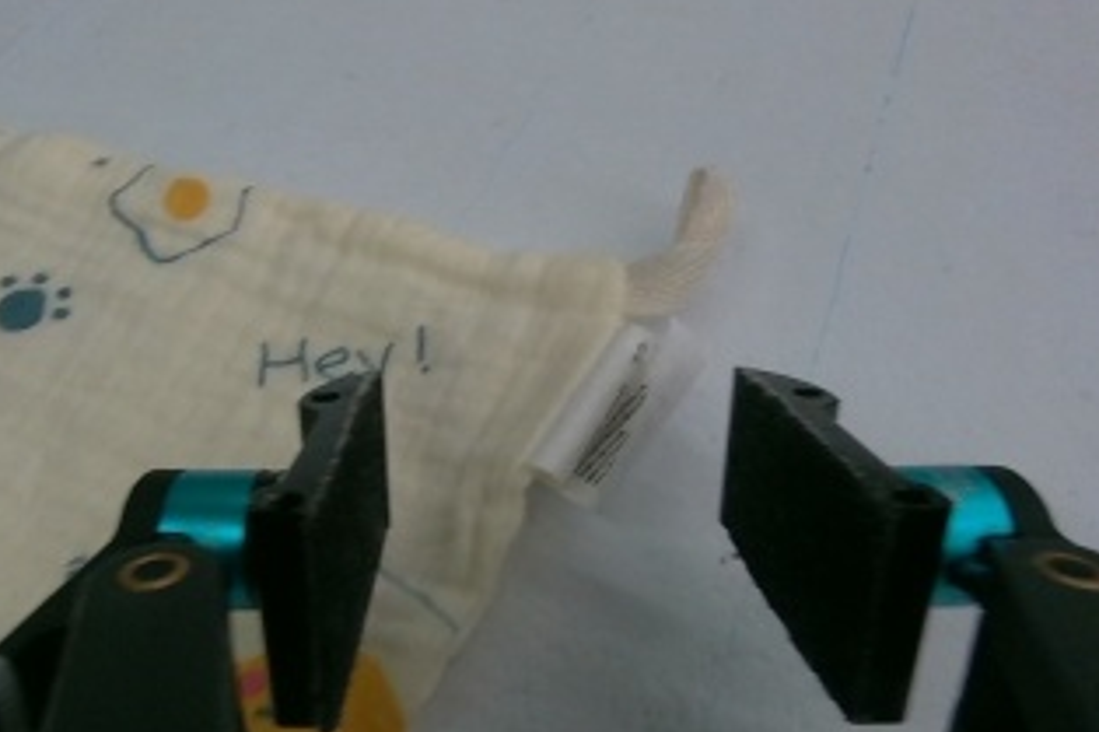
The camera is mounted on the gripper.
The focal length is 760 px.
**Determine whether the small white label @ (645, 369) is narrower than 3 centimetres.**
yes

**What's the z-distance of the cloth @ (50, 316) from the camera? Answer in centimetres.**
15.0 centimetres

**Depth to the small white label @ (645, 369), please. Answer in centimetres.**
13.8 centimetres

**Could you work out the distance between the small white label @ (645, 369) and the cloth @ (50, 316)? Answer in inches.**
4.6 inches

